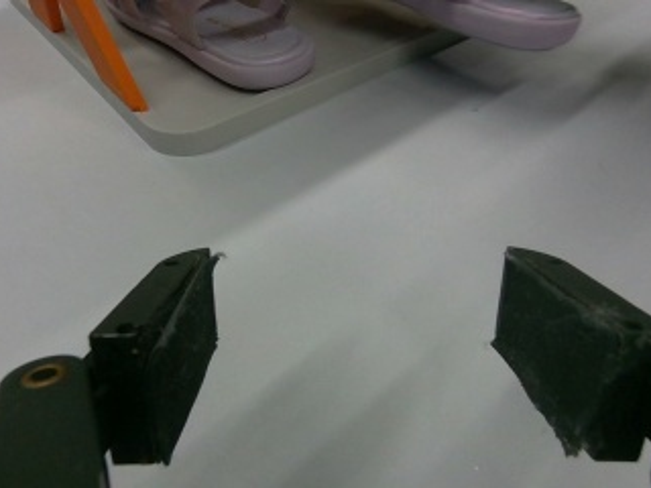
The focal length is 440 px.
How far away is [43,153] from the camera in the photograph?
0.643ft

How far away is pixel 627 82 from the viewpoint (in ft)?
0.815

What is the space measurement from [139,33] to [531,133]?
22.6 cm

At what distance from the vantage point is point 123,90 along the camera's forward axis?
0.636 ft

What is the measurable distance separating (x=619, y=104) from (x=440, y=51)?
102 mm

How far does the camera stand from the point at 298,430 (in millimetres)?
119

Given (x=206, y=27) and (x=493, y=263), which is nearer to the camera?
(x=493, y=263)

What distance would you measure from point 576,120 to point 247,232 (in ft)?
0.575

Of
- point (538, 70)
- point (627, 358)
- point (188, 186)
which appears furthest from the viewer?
point (538, 70)

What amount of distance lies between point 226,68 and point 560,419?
0.195m

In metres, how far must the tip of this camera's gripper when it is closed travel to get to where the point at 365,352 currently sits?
0.034

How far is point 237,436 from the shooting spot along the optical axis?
0.387 feet

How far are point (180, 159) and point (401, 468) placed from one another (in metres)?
0.150

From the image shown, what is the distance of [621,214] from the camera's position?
178 millimetres

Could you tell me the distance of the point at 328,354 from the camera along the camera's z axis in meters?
0.134

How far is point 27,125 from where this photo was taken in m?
0.210

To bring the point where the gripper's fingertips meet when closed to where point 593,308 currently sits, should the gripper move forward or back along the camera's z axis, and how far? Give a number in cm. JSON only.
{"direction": "back", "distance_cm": 4.2}

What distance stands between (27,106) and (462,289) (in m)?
0.225

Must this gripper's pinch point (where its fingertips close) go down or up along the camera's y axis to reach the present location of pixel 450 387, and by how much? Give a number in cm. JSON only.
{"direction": "down", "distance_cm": 3.4}

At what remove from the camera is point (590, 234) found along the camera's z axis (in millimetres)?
170

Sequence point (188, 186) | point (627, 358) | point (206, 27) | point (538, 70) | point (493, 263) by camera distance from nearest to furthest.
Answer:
1. point (627, 358)
2. point (493, 263)
3. point (188, 186)
4. point (206, 27)
5. point (538, 70)

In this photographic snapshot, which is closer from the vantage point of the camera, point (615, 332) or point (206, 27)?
point (615, 332)

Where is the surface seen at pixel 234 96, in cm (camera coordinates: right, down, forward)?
(-4.4, -7.1, 21.3)

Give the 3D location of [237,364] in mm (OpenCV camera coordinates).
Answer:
(-26, 36, 131)

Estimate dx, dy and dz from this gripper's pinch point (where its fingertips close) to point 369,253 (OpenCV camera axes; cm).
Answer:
(0.7, -0.4, 4.8)

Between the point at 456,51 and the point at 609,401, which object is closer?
the point at 609,401

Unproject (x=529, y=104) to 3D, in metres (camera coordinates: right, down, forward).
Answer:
(0.107, -0.073, 0.230)
